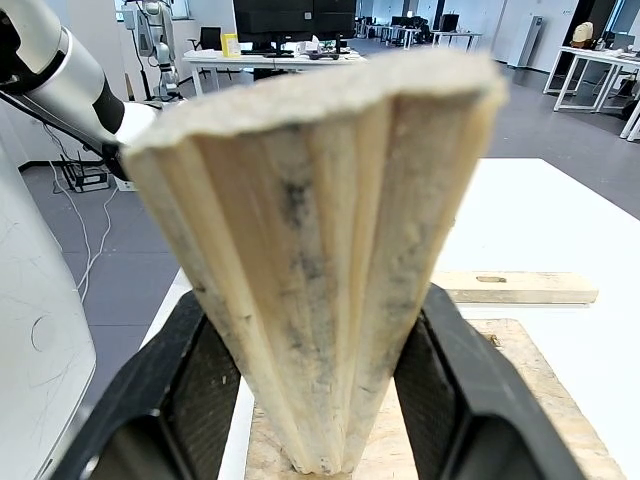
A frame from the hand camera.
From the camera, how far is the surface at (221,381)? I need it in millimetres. 67 mm
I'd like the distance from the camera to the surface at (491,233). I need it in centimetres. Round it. 44 cm
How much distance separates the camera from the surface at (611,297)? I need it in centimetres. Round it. 34 cm
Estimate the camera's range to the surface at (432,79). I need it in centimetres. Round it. 4 cm
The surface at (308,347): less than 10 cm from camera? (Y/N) Y
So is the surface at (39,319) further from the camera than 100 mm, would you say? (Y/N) Y
